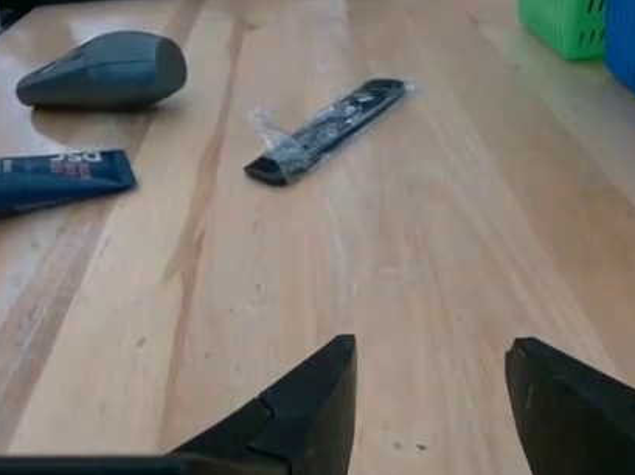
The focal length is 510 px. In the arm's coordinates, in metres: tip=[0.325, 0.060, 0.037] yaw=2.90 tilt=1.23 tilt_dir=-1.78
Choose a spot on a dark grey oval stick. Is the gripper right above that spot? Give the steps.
Dark grey oval stick: pixel (107, 69)
Going straight down, the gripper lands at: (437, 462)
Gap right in the picture ~ -0.169 m
Gap up in the picture ~ 0.223 m
Picture right, in the arm's axes = (cos(yaw), sin(yaw)) = (cos(2.90), sin(2.90)) = (-0.971, 0.239)
Picture up, in the arm's axes = (-sin(yaw), cos(yaw)) = (-0.239, -0.971)
Move = gap right * picture right + gap up * picture up = -0.169 * (-0.971, 0.239) + 0.223 * (-0.239, -0.971) = (0.111, -0.257) m
Target = tip + move = (0.325, 0.060) + (0.111, -0.257) = (0.436, -0.197) m
Distance to move = sqrt(0.111**2 + (-0.257)**2) = 0.280 m
Lined up (within 0.02 m)? 0.280 >= 0.02, so no
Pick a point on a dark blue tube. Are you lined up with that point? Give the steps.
Dark blue tube: pixel (8, 188)
Going straight down, the gripper lands at: (437, 462)
Gap right in the picture ~ -0.184 m
Gap up in the picture ~ 0.127 m
Picture right, in the arm's axes = (cos(yaw), sin(yaw)) = (cos(2.90), sin(2.90)) = (-0.971, 0.239)
Picture up, in the arm's axes = (-sin(yaw), cos(yaw)) = (-0.239, -0.971)
Move = gap right * picture right + gap up * picture up = -0.184 * (-0.971, 0.239) + 0.127 * (-0.239, -0.971) = (0.148, -0.167) m
Target = tip + move = (0.325, 0.060) + (0.148, -0.167) = (0.473, -0.107) m
Distance to move = sqrt(0.148**2 + (-0.167)**2) = 0.223 m
Lined up (within 0.02 m)? 0.223 >= 0.02, so no
